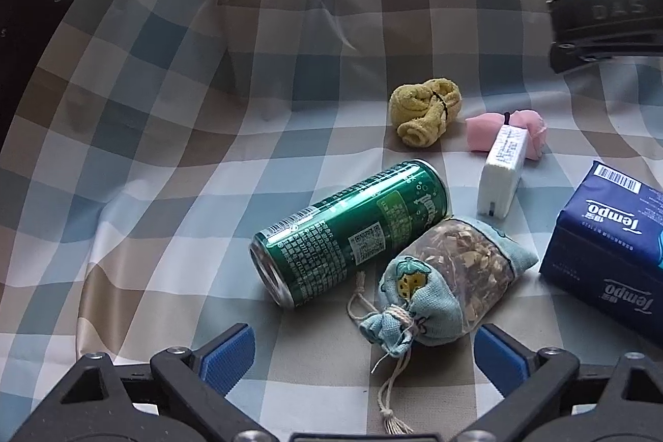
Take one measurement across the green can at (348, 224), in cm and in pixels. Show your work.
True size ≈ 5.2 cm
Edge pixels: (333, 194), (368, 262)
Size in pixels = √((368 - 333)² + (262 - 194)²) = 76 px
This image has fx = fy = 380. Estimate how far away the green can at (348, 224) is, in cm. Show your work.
Depth = focal length · true size / size in pixels = 380 · 5.2 / 76 = 26.0 cm
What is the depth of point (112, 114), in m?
0.383
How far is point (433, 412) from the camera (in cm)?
20.2
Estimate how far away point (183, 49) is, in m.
0.419
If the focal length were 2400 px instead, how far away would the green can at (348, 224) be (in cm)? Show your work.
Depth = focal length · true size / size in pixels = 2400 · 5.2 / 76 = 164.2 cm
